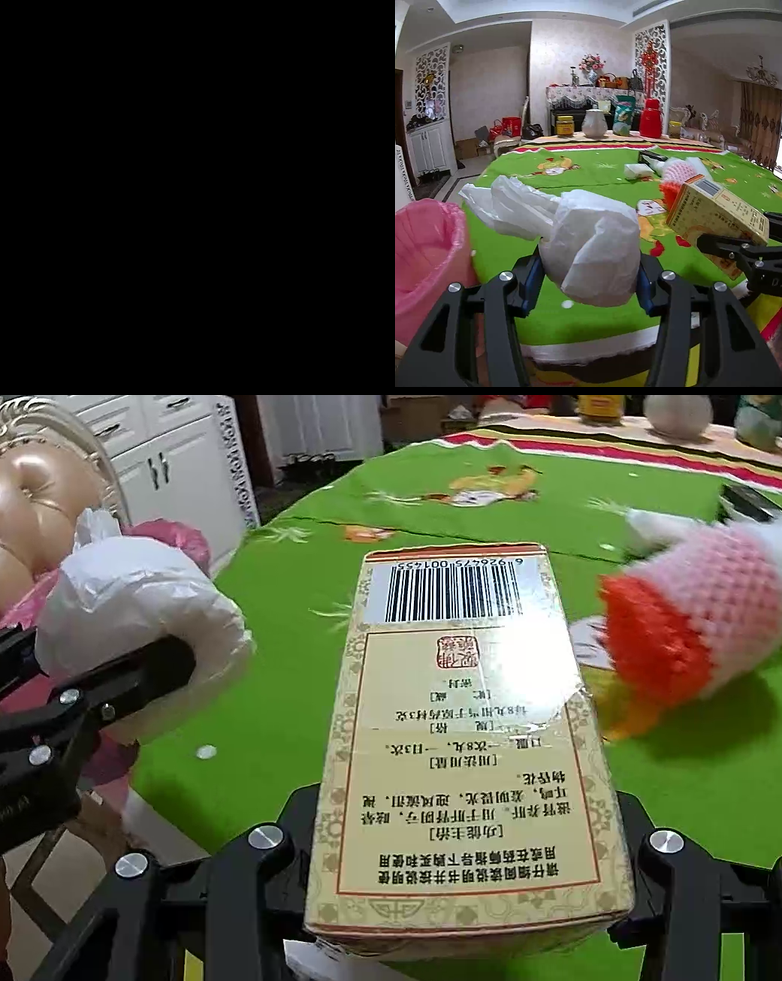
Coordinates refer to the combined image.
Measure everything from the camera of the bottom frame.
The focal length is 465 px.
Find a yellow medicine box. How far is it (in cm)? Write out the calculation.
Location: (462, 743)
Endpoints: (325, 758), (601, 743)
Apparent span = sqrt((601 - 325)**2 + (758 - 743)**2) = 276 px
True span ~ 5.0 cm
Depth = focal length * true span / apparent span = 465 * 5.0 / 276 = 8.4 cm
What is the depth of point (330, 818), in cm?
7.2
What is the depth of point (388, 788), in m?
0.075
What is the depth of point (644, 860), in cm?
7.2
